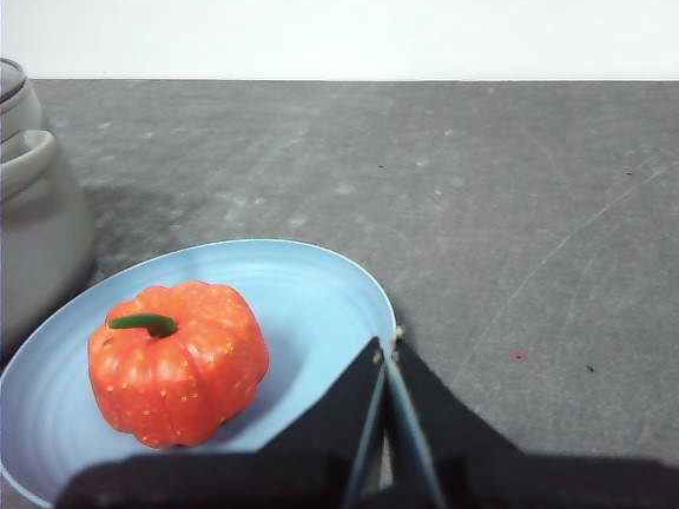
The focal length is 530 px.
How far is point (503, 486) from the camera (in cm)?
5.4
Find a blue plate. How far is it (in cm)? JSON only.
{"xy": [318, 305], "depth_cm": 33.3}
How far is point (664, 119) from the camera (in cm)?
56.7
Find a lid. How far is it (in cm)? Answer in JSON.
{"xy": [12, 73], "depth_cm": 32.8}
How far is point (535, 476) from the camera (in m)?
0.055
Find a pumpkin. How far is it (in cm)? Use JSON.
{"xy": [179, 361], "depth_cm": 22.9}
